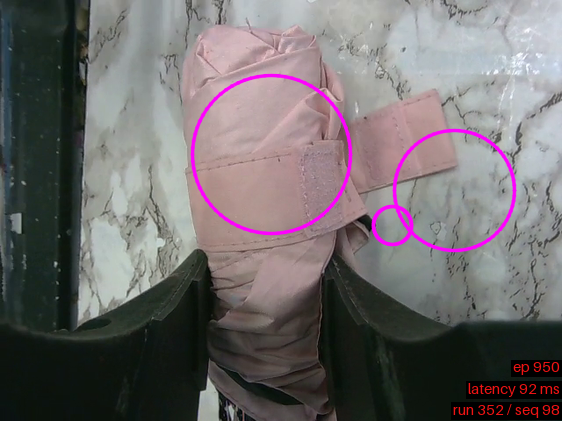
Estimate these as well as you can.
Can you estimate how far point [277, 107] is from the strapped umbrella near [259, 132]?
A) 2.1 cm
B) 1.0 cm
B) 1.0 cm

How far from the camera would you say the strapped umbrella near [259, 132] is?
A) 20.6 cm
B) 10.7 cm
B) 10.7 cm

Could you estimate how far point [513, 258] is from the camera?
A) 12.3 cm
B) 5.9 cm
A) 12.3 cm

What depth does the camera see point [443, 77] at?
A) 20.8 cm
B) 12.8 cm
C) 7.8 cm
B) 12.8 cm

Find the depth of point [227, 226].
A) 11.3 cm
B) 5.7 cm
A) 11.3 cm

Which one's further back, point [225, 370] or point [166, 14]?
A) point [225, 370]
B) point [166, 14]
B) point [166, 14]

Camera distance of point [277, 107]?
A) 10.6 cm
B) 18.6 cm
A) 10.6 cm

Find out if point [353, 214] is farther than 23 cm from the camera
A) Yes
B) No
B) No

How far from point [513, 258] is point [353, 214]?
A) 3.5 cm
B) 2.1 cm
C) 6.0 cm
C) 6.0 cm

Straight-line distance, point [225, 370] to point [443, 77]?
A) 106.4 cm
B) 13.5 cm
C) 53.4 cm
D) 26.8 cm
B) 13.5 cm

